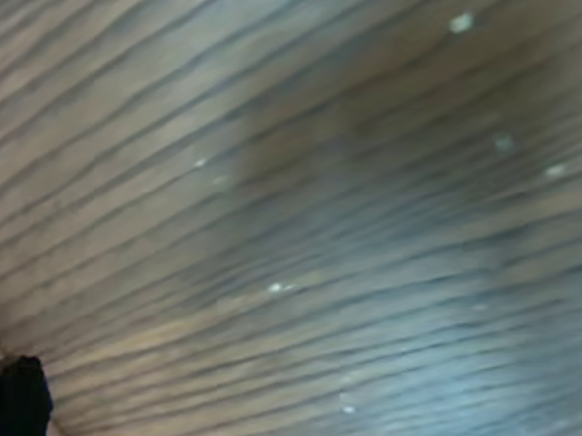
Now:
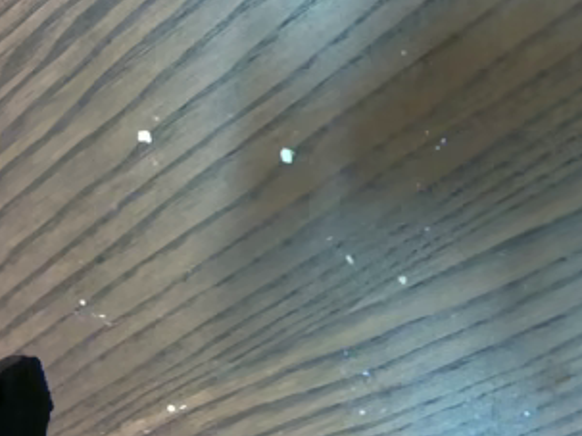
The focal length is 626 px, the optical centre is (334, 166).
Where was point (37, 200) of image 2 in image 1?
[172, 44]
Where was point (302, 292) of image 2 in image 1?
[445, 174]
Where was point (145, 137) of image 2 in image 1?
out of view
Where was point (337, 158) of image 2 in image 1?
[514, 32]
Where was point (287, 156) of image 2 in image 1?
[461, 24]
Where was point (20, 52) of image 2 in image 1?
out of view
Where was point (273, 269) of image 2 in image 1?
[420, 146]
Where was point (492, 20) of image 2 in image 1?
out of view
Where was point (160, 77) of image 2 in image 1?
out of view
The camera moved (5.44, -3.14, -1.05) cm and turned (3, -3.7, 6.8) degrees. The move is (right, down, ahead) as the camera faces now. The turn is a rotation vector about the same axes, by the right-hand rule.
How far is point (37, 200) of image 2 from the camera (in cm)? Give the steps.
Same point in image 1: (172, 44)
Lens distortion: small
Without the rotation = (172, 44) rotated by (-3, 3.7, -6.8) degrees = (204, 96)
Parallax in x = 204 - 37 = 167 px
Pixels from centre = 204 - 334 = -130 px
Depth = (focal length * move right - pixels from centre * move ahead) / parallax = (626 * 5.44 - (-130) * (-1.05)) / 167 = (3405.44 - 136.5) / 167 = 3268.94 / 167 = 19.6 cm
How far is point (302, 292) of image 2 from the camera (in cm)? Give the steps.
Same point in image 1: (445, 174)
Lens distortion: small
Without the rotation = (445, 174) rotated by (-3, 3.7, -6.8) degrees = (489, 191)
Parallax in x = 489 - 302 = 187 px
Pixels from centre = 489 - 334 = 155 px
Depth = (focal length * move right - pixels from centre * move ahead) / parallax = (626 * 5.44 - 155 * (-1.05)) / 187 = (3405.44 - (-162.75)) / 187 = 3568.19 / 187 = 19.1 cm
